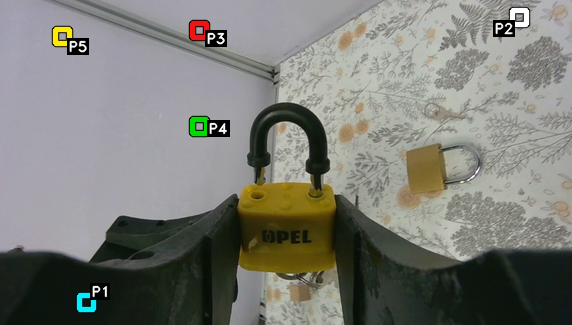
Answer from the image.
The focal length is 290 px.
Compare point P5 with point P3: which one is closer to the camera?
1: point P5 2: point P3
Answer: 1
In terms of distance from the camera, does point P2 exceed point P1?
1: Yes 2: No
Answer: 1
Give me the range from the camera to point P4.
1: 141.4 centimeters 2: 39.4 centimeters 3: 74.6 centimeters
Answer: 3
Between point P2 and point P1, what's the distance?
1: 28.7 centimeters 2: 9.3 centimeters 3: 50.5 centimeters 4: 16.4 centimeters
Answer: 3
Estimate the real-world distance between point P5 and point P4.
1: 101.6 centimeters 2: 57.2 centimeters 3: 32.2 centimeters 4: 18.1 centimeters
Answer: 3
